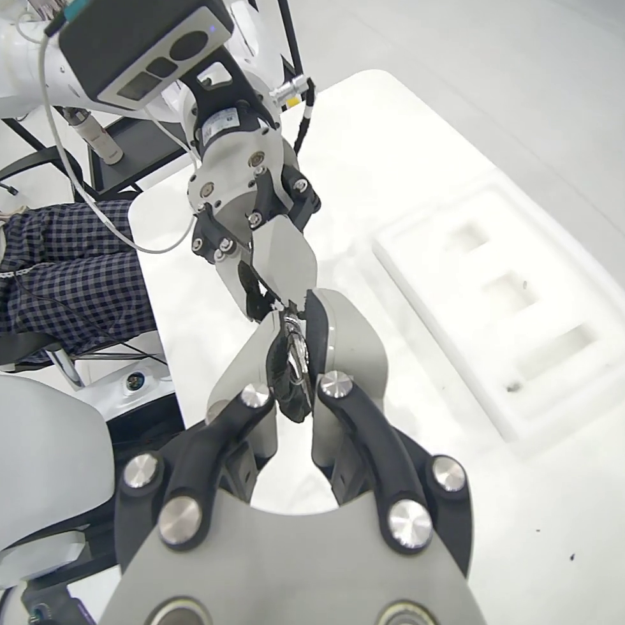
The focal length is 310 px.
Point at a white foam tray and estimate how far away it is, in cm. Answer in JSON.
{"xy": [536, 327], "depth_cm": 35.1}
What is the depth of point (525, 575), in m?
0.292
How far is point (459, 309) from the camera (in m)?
0.377
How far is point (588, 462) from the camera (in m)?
0.315
